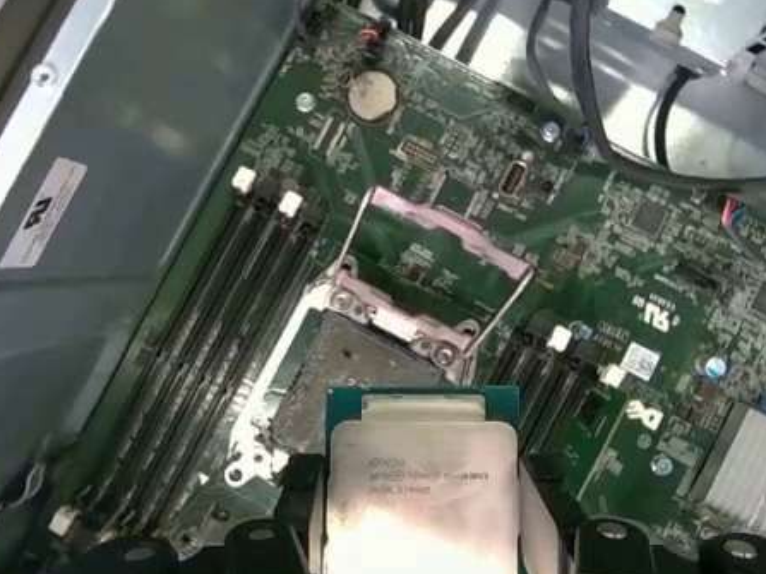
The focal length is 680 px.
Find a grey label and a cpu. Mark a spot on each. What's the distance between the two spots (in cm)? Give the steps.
Grey label: at (43, 213), depth ~ 16.7 cm
Cpu: at (422, 502), depth ~ 15.2 cm
Offset in the image plane ~ 11.3 cm
Depth offset = 16.7 - 15.2 = 1.5 cm
Straight-line distance = sqrt(offset in the image plane**2 + depth offset**2) = sqrt(11.3**2 + 1.5**2) = 11.4 cm
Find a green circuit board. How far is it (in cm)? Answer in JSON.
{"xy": [586, 237], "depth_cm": 27.5}
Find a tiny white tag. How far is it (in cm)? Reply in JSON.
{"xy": [641, 358], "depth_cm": 27.1}
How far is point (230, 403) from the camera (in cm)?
27.1
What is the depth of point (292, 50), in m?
0.28
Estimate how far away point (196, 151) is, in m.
0.25
